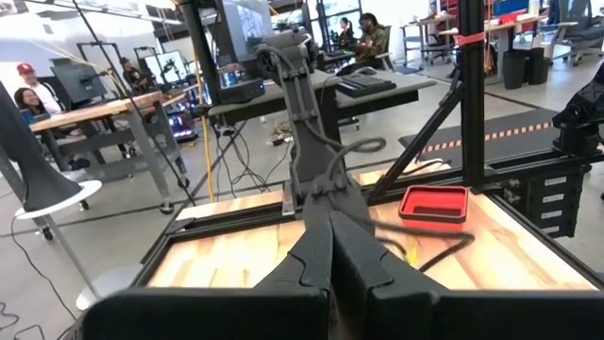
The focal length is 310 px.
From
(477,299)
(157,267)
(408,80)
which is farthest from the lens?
(408,80)

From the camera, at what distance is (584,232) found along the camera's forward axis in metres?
1.463

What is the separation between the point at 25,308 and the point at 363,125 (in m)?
3.407

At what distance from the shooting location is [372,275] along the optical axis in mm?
63

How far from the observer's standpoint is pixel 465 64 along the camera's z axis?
596 mm

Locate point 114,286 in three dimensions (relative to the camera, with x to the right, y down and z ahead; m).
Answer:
(-1.177, 0.705, 1.877)

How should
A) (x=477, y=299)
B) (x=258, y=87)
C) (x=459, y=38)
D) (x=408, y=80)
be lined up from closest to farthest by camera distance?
(x=477, y=299) < (x=459, y=38) < (x=258, y=87) < (x=408, y=80)

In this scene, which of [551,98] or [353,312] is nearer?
[353,312]

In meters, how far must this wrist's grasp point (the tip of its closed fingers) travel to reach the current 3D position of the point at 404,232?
0.533

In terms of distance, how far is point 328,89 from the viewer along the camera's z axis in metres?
1.029

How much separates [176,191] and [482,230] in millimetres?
2946

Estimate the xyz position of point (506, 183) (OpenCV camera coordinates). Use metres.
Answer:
(0.472, 0.025, 0.708)

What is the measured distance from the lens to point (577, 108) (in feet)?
2.137

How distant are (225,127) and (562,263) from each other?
3.229ft

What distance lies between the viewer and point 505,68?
12.767 feet

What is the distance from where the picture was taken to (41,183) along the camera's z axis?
5.040 feet

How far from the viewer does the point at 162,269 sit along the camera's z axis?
662 millimetres

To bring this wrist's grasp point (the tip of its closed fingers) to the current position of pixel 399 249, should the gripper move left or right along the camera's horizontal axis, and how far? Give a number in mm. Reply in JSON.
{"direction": "right", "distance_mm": 164}

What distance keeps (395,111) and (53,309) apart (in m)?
3.799

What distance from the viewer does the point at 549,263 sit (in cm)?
45.4

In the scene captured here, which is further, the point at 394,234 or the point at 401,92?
the point at 401,92

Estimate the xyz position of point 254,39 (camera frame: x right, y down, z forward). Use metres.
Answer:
(-0.178, -0.476, 1.084)

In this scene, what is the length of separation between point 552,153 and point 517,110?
288.5cm

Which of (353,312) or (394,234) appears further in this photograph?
(394,234)

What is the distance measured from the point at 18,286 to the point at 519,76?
539.9 cm

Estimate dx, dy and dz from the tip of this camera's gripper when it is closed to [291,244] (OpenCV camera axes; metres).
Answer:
(-0.038, 0.132, 0.541)

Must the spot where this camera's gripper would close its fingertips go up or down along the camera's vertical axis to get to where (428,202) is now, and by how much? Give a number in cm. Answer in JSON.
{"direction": "down", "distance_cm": 4.2}
